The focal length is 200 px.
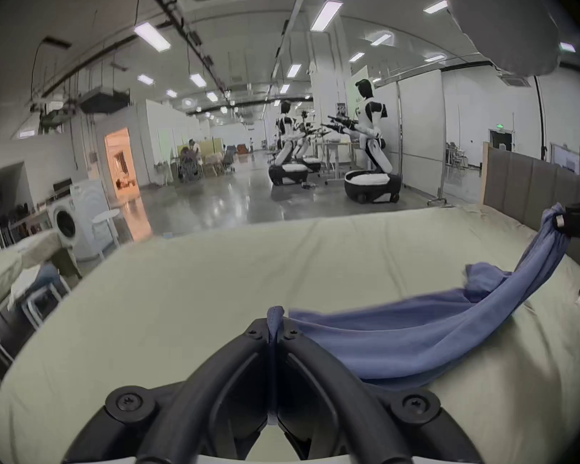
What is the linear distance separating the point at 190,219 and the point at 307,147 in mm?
3390

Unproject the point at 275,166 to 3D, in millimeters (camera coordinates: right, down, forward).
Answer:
(-260, -1234, 3670)

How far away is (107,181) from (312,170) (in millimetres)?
7073

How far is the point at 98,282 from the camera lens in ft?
1.49

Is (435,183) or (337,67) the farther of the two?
(337,67)

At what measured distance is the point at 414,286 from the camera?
15.74 inches

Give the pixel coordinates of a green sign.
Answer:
(501, 126)

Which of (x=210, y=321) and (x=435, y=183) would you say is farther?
(x=435, y=183)

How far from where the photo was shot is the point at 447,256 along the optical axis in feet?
1.59

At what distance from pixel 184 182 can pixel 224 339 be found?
6.71m

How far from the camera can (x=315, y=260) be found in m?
0.54

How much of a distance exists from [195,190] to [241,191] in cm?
158.2

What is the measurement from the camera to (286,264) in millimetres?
530

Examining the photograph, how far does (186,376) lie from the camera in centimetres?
23.6

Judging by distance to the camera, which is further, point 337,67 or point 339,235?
point 337,67

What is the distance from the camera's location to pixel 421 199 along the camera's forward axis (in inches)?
99.85

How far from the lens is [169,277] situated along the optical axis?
49.1 centimetres

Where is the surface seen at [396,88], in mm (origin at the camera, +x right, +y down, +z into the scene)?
(1792, -2333, 2520)
